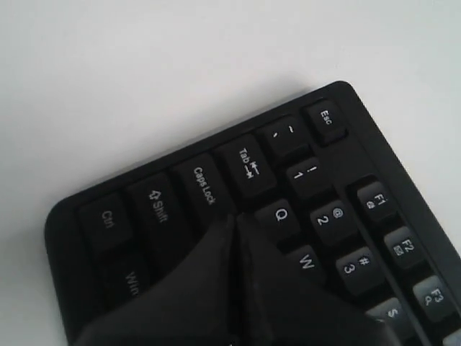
Input: Is the gripper currently to the right of the keyboard at pixel (311,166), so that it must move left? True or false?
Output: False.
Input: what depth is the keyboard at pixel (311,166) at
Answer in mm. Reply in plain English.
Output: Roughly 138 mm from the viewpoint.
Input: how about the keyboard at pixel (311,166), up or down from the gripper axis in the gripper cam? Reply in plain English.
Output: Direction: up.
